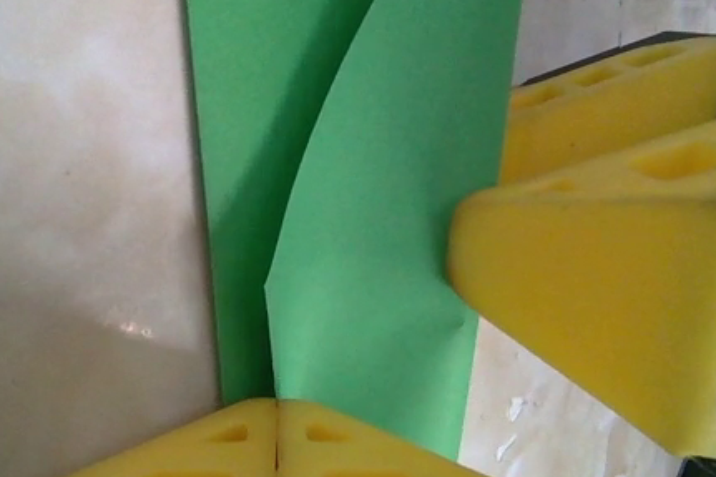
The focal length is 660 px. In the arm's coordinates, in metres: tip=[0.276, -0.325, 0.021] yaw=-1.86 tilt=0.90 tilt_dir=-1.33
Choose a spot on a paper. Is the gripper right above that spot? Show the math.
Paper: pixel (316, 40)
Going straight down, the gripper lands at: (245, 421)
Offset right in the image ≈ 0.010 m
Offset up in the image ≈ 0.057 m
Image right, in the arm's axes = (cos(yaw), sin(yaw)) = (cos(-1.86), sin(-1.86)) = (-0.285, -0.958)
Image up, in the arm's axes = (-sin(yaw), cos(yaw)) = (0.958, -0.285)
Move = offset right × image right + offset up × image up = 0.010 × (-0.285, -0.958) + 0.057 × (0.958, -0.285) = (0.052, -0.026) m
Goal = tip + move = (0.276, -0.325) + (0.052, -0.026) = (0.328, -0.351) m
Distance to move = √(0.052² + (-0.026)²) = 0.058 m
Lined up (within 0.02 m)? 0.058 ≥ 0.02, so no
